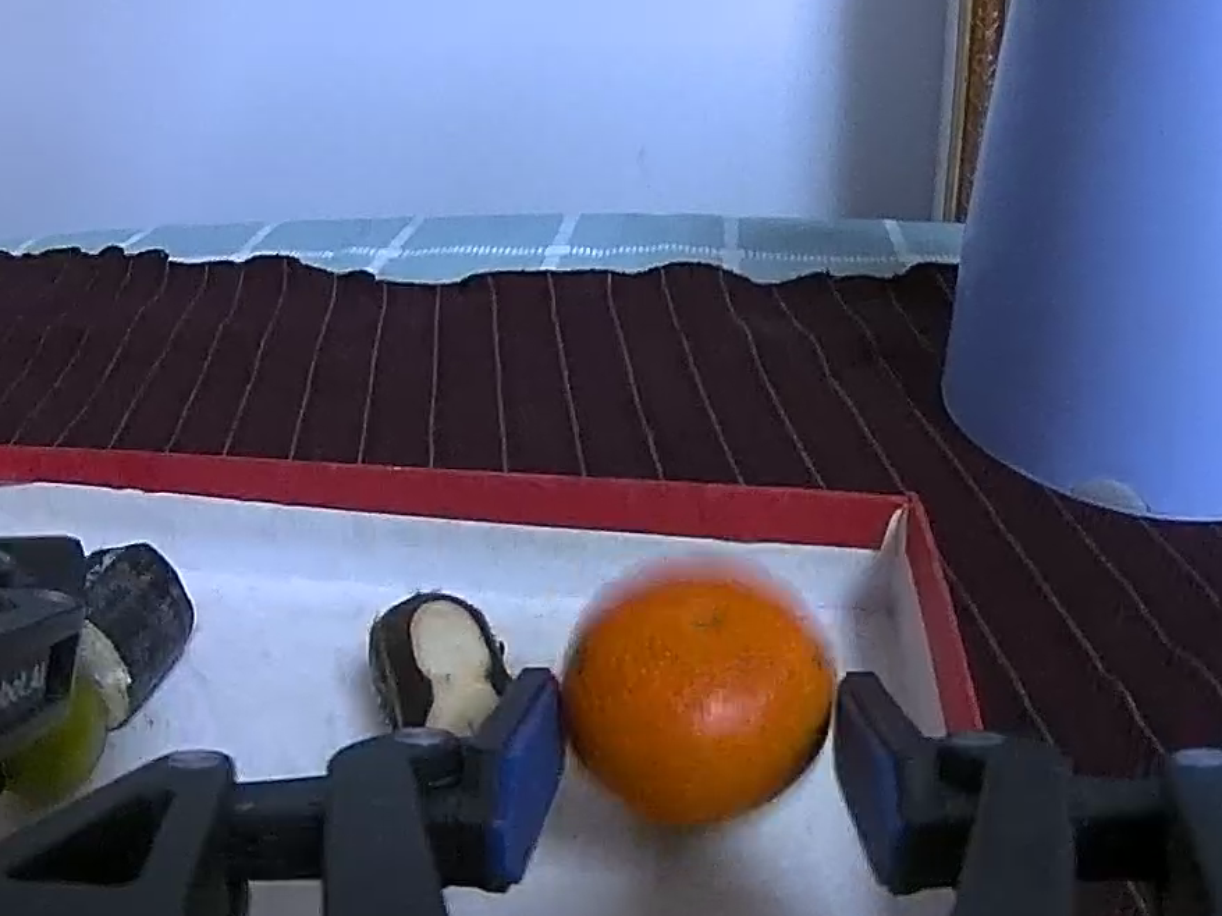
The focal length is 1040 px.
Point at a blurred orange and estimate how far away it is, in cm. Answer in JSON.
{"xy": [702, 698], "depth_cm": 12.5}
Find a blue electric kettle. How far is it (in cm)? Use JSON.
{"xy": [1196, 169], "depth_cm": 27.2}
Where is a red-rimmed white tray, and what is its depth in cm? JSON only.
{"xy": [402, 482], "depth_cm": 25.3}
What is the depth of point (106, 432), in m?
0.340
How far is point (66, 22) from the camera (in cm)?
76.5
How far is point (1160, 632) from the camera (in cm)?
25.7
